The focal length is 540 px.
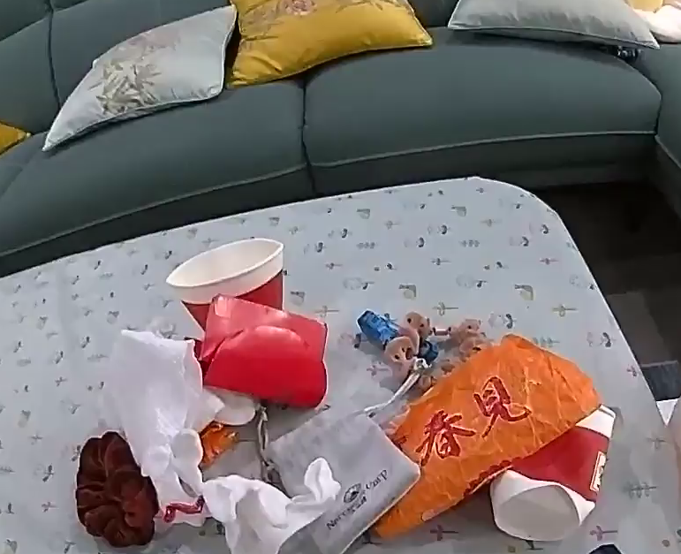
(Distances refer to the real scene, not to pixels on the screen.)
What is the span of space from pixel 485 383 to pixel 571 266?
8.01 inches

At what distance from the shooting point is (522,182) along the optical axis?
40.90 inches

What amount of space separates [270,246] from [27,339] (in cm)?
31.4

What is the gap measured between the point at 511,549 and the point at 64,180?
1.043 metres

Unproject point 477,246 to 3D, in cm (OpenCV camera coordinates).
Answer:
(12.5, -3.0, 49.1)

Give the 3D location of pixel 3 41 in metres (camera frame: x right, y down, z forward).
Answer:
(-1.017, -0.790, 1.345)

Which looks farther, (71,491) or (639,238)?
(639,238)

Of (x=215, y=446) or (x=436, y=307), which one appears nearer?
(x=215, y=446)

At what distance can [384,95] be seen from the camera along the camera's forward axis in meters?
0.965

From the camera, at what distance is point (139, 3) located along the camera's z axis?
4.329 feet

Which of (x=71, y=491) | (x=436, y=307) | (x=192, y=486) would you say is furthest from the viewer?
(x=436, y=307)

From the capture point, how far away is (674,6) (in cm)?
118.0

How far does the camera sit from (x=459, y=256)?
0.484 metres

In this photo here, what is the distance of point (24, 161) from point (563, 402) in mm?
1314

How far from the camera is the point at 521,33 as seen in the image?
3.364ft

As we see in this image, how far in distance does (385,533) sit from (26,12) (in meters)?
1.745

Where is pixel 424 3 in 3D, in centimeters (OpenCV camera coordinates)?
(20.5, -72.0, 127.5)

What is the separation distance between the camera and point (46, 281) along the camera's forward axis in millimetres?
598

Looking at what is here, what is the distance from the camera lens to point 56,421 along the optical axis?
1.362 feet

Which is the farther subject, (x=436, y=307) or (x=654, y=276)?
(x=654, y=276)

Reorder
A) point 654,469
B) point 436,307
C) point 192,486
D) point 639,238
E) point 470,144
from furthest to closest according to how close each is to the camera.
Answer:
point 639,238, point 470,144, point 436,307, point 654,469, point 192,486

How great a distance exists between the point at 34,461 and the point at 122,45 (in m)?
1.098

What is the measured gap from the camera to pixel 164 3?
1314 mm
